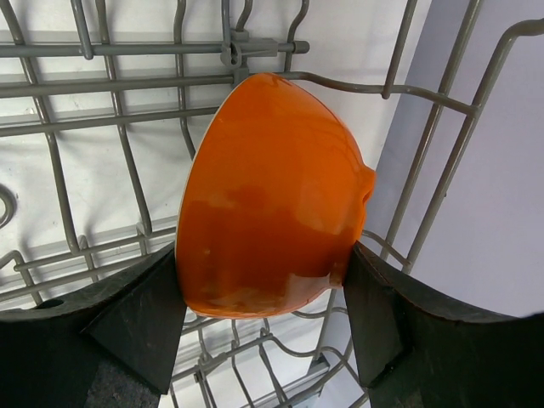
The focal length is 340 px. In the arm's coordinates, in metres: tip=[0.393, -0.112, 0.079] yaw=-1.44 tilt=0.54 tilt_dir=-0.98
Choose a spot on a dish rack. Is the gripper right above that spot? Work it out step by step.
Dish rack: at (21, 284)
Spot straight below the gripper: (266, 243)
Error right in the picture ≈ -0.113 m
Error up in the picture ≈ -0.034 m
Picture right, in the arm's axes = (cos(yaw), sin(yaw)) = (cos(-1.44), sin(-1.44)) = (0.130, -0.991)
Picture up, in the arm's axes = (-sin(yaw), cos(yaw)) = (0.991, 0.130)
Move = error right · picture right + error up · picture up = -0.113 · (0.130, -0.991) + (-0.034) · (0.991, 0.130) = (-0.048, 0.108) m
Goal = tip + move = (0.393, -0.112) + (-0.048, 0.108) = (0.345, -0.004) m
Length of the move = √((-0.048)² + 0.108²) = 0.118 m
Lined up (within 0.02 m)? 0.118 ≥ 0.02, so no
